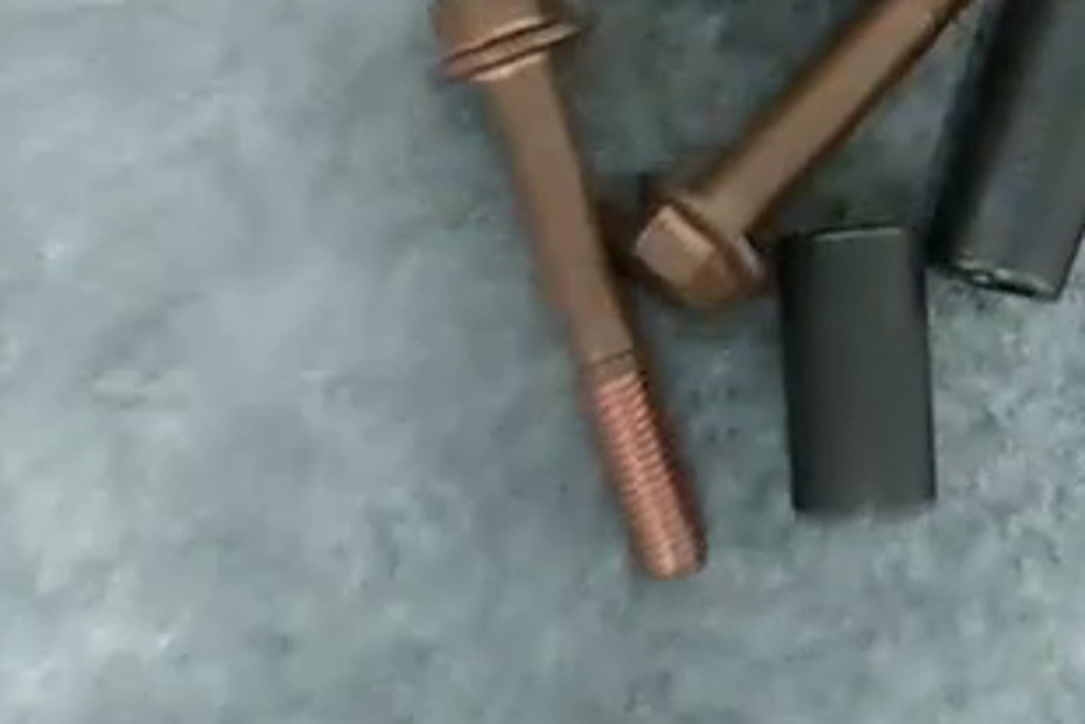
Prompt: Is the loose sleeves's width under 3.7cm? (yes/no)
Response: yes

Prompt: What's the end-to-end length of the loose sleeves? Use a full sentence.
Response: Measured along its longest side, the loose sleeves are about 3.4cm.

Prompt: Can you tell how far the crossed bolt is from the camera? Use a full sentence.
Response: Looking through the camera, the crossed bolt is about 18.9cm away.

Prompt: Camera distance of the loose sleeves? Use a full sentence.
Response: The camera is separated from the loose sleeves by 18.9cm.

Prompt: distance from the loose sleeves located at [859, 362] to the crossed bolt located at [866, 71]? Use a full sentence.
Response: A straight line from the loose sleeves to the crossed bolt would be 3.5cm long.

